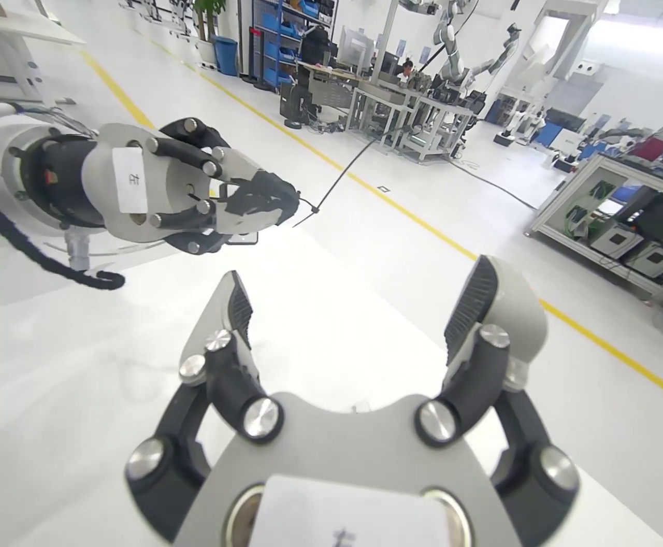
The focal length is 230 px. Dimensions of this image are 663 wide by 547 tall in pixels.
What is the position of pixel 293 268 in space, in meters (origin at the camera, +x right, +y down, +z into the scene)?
(-0.122, 0.027, 0.493)

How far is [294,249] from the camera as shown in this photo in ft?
1.757

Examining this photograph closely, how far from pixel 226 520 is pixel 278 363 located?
0.329 m

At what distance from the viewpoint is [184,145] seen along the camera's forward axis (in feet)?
0.432

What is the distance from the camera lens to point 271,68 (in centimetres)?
415.2

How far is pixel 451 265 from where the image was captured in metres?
1.868

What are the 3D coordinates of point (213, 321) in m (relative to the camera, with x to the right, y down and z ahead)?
(-0.051, 0.025, 0.086)

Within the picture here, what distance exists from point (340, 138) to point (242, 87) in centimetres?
217.8

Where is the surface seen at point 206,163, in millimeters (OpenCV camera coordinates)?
(-83, -53, 132)

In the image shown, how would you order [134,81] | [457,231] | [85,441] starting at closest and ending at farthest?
[85,441] → [457,231] → [134,81]

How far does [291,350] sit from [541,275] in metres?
2.477

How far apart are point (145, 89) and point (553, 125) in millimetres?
7366

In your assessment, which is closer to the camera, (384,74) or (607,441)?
(607,441)

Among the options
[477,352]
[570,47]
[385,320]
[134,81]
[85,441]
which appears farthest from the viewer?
[570,47]

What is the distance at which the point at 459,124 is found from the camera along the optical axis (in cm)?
380.5

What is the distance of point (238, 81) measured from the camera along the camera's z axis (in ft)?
14.067

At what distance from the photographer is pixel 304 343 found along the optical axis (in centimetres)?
37.6

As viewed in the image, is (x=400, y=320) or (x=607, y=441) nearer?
(x=400, y=320)

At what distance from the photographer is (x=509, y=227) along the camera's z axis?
8.802ft

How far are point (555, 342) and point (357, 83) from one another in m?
3.999

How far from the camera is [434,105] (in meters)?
3.222

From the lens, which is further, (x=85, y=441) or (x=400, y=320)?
(x=400, y=320)

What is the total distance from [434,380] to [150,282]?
50.1 cm
